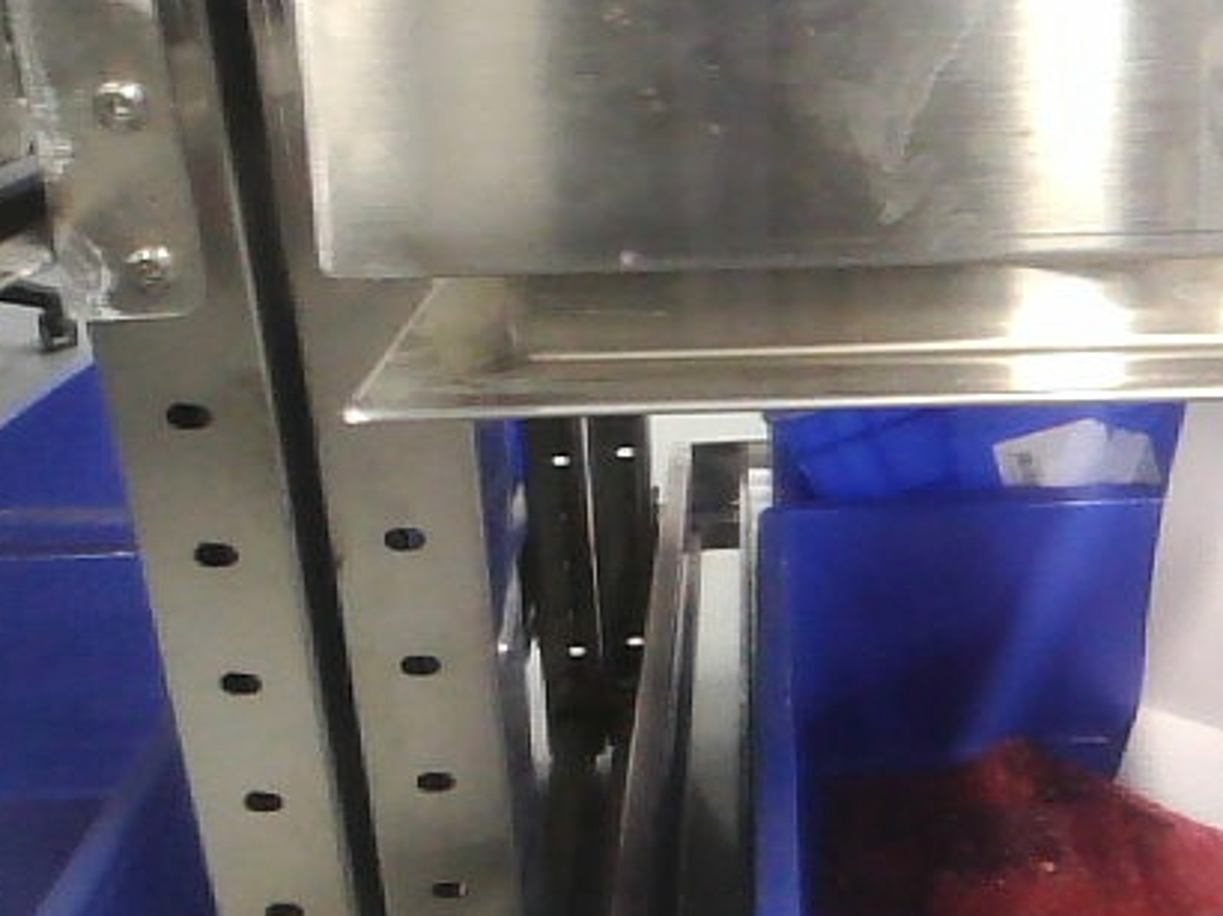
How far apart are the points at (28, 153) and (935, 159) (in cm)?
26.7
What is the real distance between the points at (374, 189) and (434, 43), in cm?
3.1
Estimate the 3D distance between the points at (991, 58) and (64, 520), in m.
0.82
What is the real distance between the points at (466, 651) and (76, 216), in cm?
18.5
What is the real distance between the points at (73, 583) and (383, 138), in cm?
73.6
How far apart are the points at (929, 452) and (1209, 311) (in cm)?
62.5
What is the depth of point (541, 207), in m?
0.29
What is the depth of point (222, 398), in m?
0.44
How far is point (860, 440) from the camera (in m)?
0.94
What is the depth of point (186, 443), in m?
0.45
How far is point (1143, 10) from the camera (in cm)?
28.0
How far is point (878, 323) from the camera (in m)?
0.33
